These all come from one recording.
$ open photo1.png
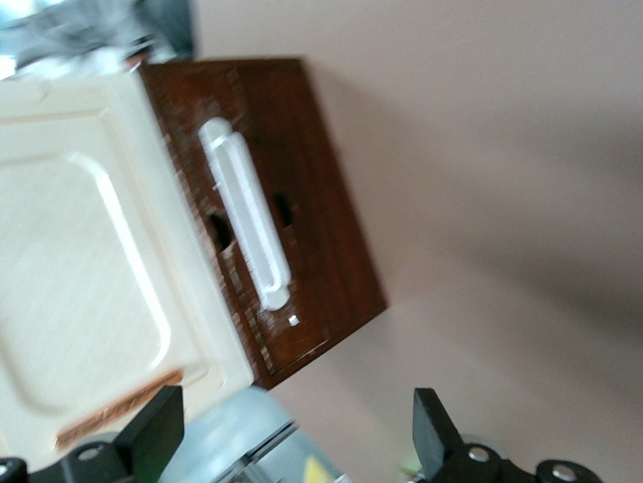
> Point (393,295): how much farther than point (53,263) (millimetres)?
About 208 mm.
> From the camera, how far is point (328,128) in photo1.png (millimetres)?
About 499 mm.
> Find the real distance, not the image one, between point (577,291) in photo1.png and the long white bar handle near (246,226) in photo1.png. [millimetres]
About 322 mm.
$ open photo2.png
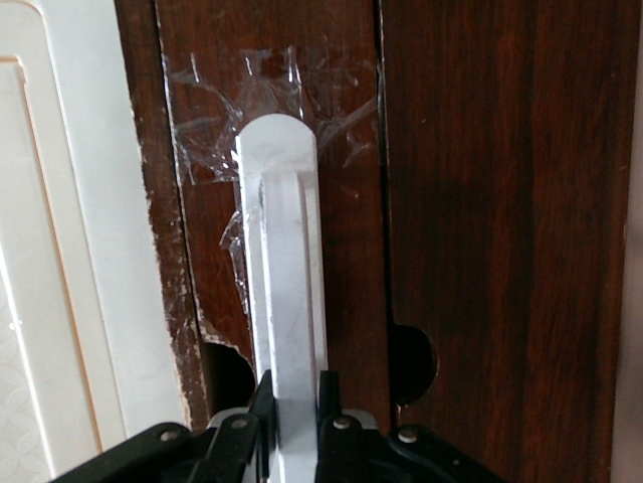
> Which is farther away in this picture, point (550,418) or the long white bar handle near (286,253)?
Point (550,418).
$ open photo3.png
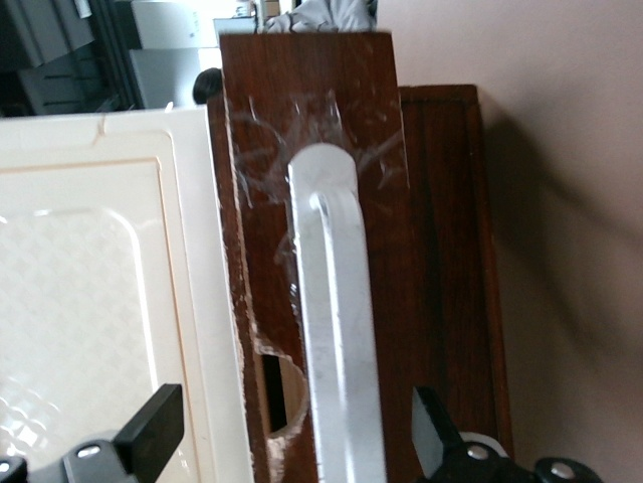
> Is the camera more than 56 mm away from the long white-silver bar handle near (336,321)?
Yes.
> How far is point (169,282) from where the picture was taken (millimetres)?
About 284 mm.
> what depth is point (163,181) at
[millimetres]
About 279 mm.
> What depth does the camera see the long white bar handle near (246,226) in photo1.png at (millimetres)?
About 413 mm.
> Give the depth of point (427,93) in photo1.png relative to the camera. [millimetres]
About 385 mm.
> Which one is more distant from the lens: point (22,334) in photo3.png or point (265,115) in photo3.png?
Point (22,334) in photo3.png.
